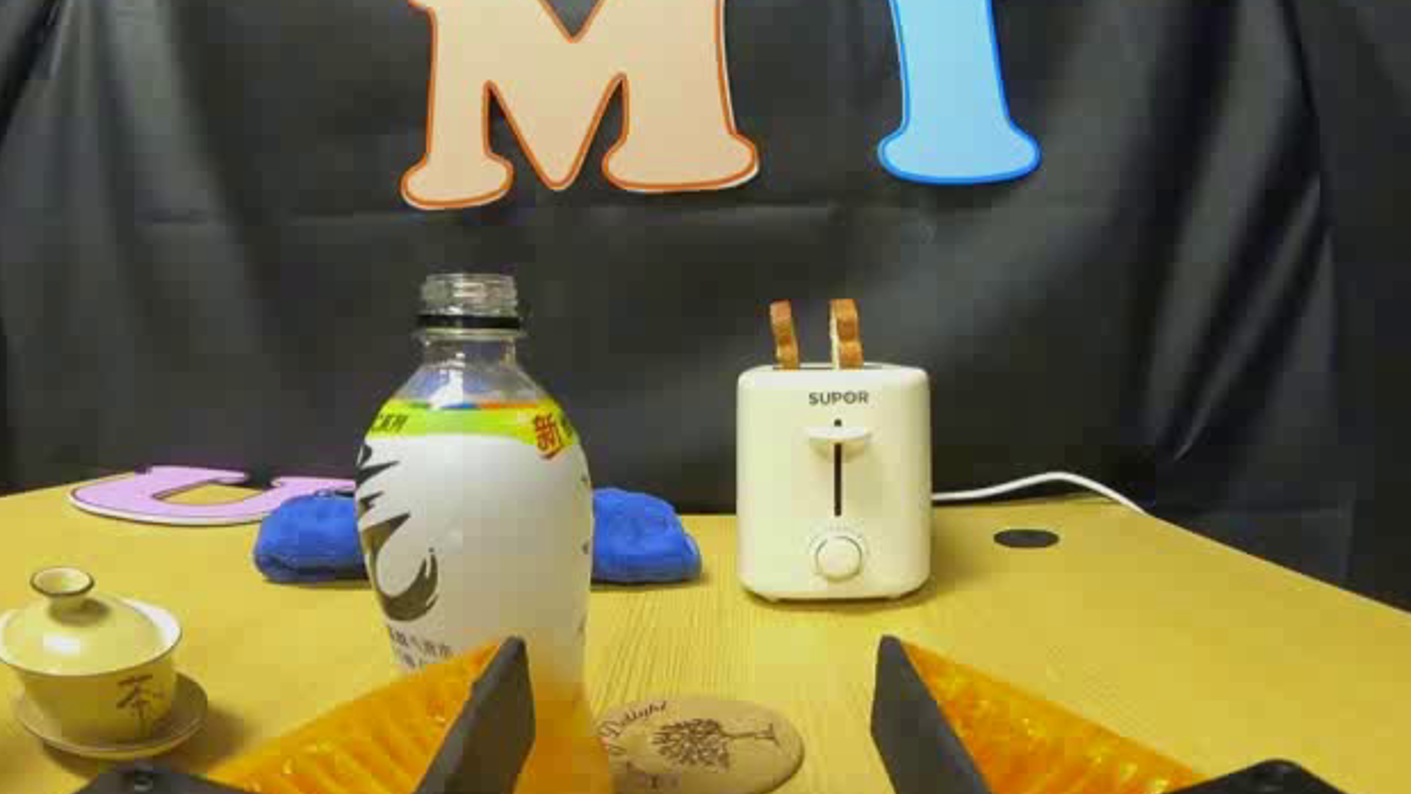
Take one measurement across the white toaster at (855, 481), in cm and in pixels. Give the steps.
True span ≈ 12.8 cm
Edge pixels: (737, 481), (931, 481)
Apparent span = 931 − 737 = 194 px
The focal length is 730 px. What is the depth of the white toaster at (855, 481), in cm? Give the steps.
Depth = focal length × true span ÷ apparent span = 730 × 12.8 ÷ 194 = 48.2 cm
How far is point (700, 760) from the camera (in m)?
0.260
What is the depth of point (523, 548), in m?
0.168
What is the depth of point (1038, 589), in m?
0.462
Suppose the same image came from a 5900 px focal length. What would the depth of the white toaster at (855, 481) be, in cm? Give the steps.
Depth = focal length × true span ÷ apparent span = 5900 × 12.8 ÷ 194 = 389.3 cm
